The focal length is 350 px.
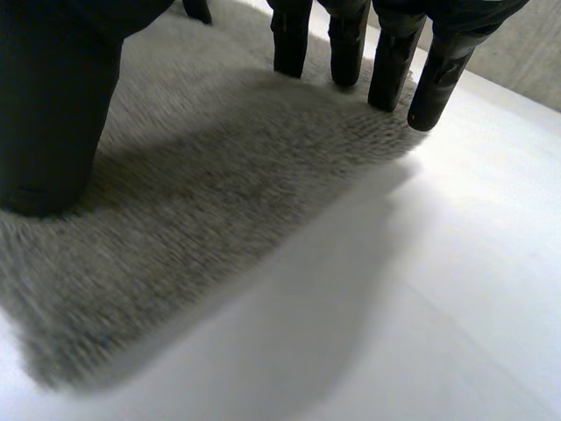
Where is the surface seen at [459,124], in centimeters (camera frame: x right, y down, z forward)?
(17.3, -7.9, 32.5)

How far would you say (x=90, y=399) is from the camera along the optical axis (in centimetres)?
9.2

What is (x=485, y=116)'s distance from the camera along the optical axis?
37.3 centimetres

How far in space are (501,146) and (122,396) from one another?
339 mm

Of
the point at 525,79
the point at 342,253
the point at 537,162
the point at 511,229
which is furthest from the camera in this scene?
the point at 525,79

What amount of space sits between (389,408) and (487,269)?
0.097m

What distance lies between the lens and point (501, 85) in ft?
1.833

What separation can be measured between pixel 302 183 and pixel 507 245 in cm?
11.8

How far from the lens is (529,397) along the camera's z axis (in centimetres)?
12.0

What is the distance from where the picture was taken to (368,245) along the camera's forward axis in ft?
0.526

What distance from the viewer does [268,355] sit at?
110 millimetres

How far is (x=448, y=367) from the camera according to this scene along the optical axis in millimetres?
121

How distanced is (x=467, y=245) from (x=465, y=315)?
5.0 centimetres

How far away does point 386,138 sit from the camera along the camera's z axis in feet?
0.806

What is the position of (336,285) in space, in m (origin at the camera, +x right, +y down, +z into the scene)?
(0.023, 0.031, 0.137)

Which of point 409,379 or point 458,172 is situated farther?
point 458,172

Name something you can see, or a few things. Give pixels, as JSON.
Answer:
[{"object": "towel", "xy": [201, 202]}]

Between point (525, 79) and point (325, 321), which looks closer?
point (325, 321)
